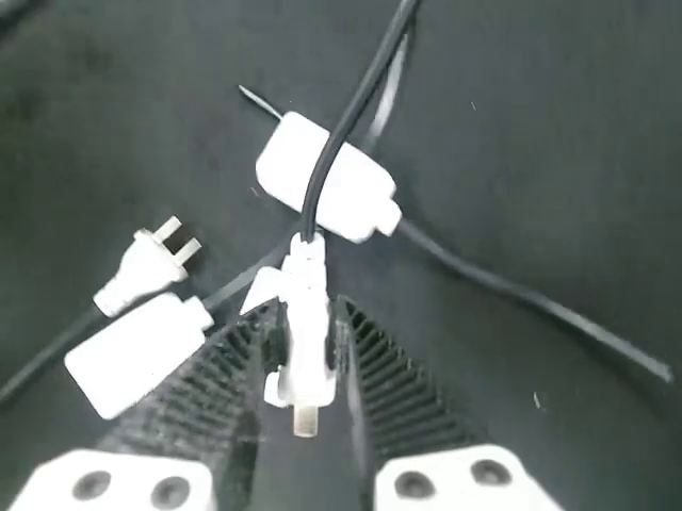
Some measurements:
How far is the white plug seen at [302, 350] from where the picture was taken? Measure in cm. 12.4 cm
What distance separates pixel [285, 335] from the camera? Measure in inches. 4.9 in
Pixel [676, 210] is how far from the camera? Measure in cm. 21.3 cm
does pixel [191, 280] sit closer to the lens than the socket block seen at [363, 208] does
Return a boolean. False
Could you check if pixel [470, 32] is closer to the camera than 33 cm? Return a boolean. True
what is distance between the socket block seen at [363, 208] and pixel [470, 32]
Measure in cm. 9.9 cm
